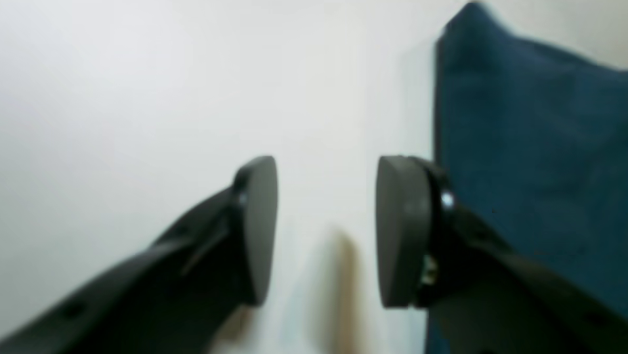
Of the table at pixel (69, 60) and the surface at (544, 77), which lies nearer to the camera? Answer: table at pixel (69, 60)
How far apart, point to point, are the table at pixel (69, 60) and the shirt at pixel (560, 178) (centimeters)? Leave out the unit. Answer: 25.6
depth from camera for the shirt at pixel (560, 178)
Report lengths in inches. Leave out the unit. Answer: 8.6
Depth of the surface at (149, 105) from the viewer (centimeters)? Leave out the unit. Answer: 12.2
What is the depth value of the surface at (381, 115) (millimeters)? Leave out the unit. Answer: 164
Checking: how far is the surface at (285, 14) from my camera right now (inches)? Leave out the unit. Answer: 5.8
